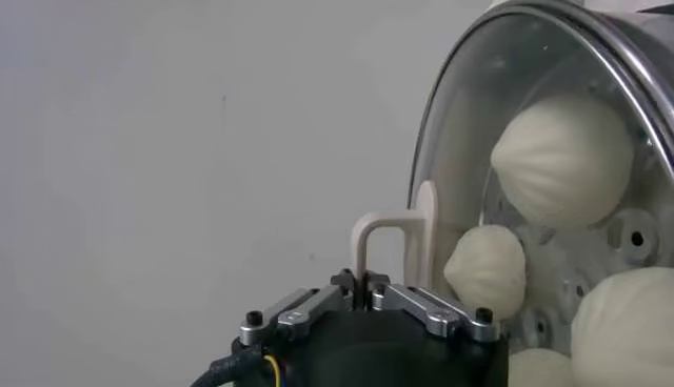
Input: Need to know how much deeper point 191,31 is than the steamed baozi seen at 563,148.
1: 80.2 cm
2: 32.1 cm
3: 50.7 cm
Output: 2
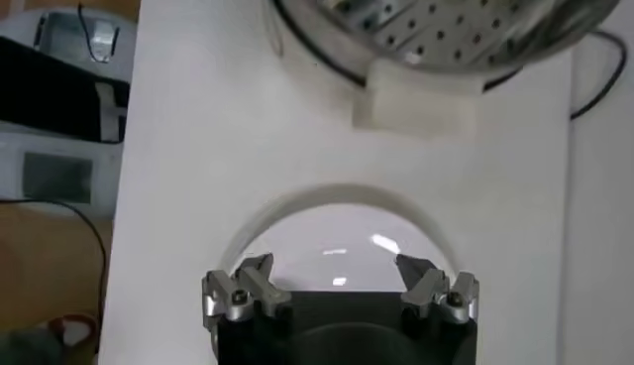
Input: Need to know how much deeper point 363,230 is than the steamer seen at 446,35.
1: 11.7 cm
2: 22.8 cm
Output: 1
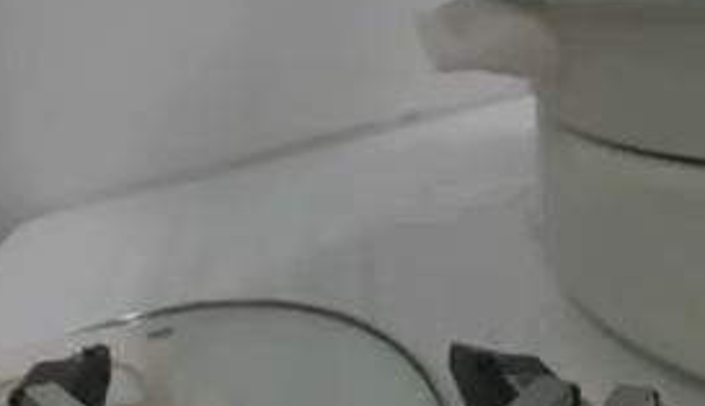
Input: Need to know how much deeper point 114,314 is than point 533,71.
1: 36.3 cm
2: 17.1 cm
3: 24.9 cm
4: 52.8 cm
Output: 2
